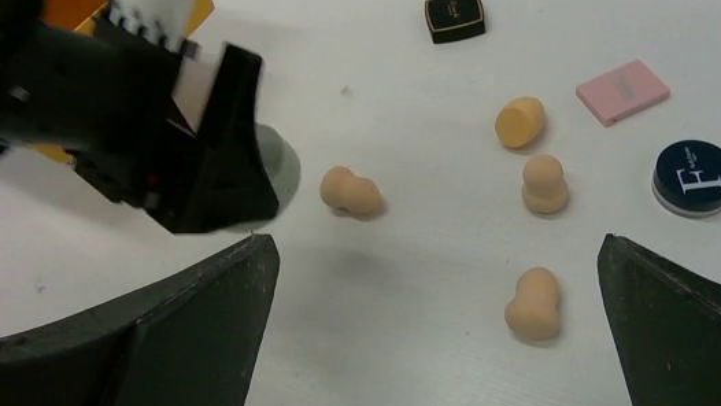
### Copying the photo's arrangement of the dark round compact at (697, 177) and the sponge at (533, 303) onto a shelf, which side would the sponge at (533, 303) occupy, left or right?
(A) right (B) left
(B)

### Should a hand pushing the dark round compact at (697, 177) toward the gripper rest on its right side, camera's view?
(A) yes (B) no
(A)

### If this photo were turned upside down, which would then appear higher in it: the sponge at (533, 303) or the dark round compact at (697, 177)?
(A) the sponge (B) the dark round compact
(A)

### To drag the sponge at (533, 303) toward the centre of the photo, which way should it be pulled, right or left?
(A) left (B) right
(A)

